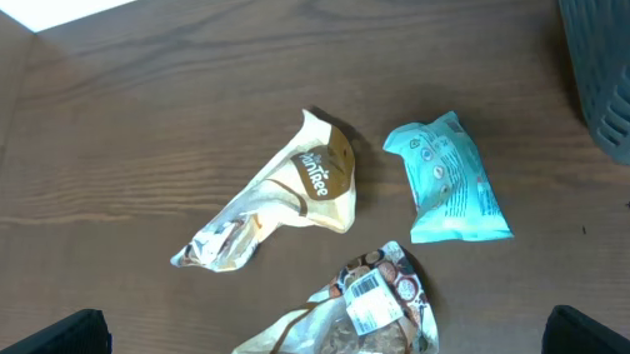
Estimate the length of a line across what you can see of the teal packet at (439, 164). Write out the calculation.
True span ≈ 10.2 cm
Endpoints: (427, 124), (462, 239)
Span in pixels = sqrt((462 - 427)^2 + (239 - 124)^2) = 120 px
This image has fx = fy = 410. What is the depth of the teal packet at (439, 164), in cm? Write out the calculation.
Distance from the camera = focal length * true span / span in pixels = 410 * 10.2 / 120 = 34.9 cm
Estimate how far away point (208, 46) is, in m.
0.540
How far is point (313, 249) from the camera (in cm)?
40.5
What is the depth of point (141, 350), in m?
0.447
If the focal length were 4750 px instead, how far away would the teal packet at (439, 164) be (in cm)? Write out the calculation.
Distance from the camera = focal length * true span / span in pixels = 4750 * 10.2 / 120 = 403.8 cm
